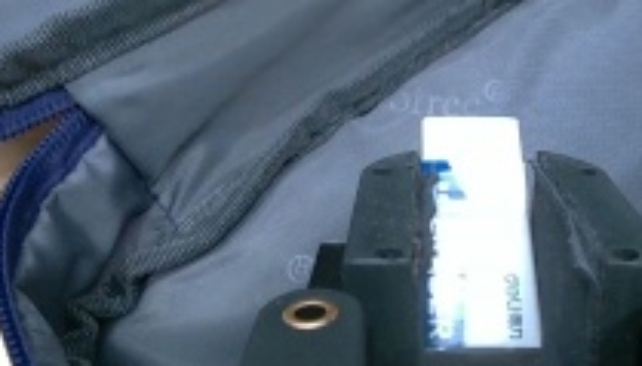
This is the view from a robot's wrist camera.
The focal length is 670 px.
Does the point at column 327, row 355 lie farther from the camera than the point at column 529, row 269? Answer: no
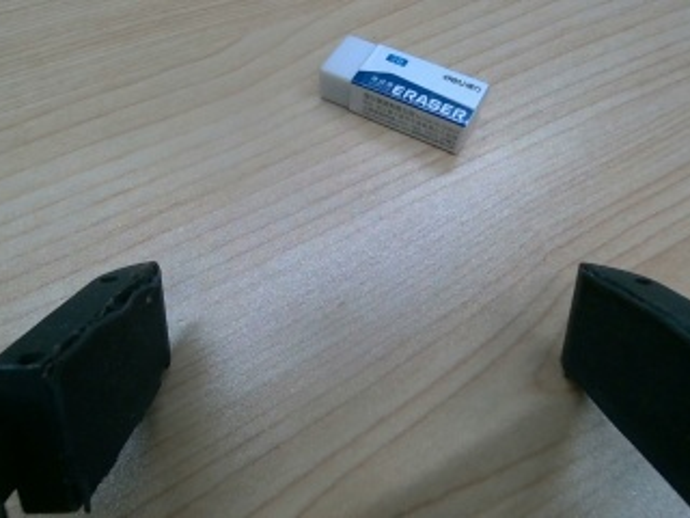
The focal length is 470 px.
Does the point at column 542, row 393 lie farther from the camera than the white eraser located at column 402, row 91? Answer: no
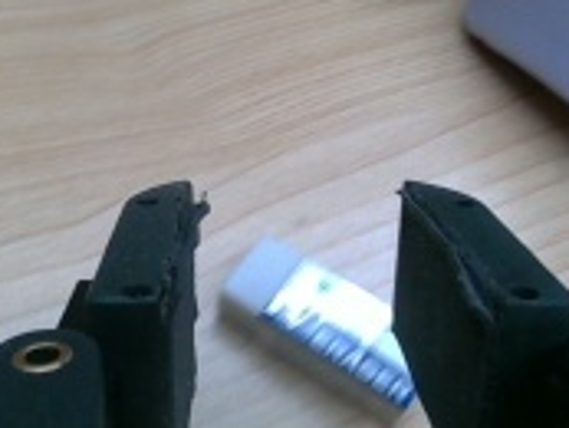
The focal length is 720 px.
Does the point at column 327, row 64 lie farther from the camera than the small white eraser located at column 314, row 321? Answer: yes
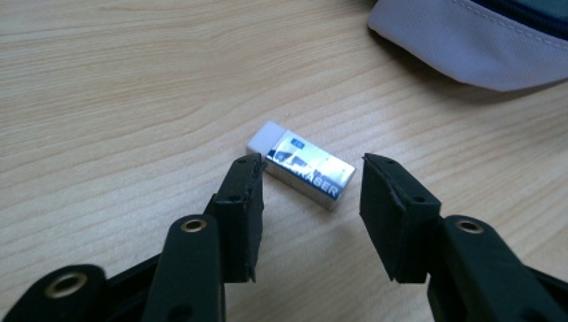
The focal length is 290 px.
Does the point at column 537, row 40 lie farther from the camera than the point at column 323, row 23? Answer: no
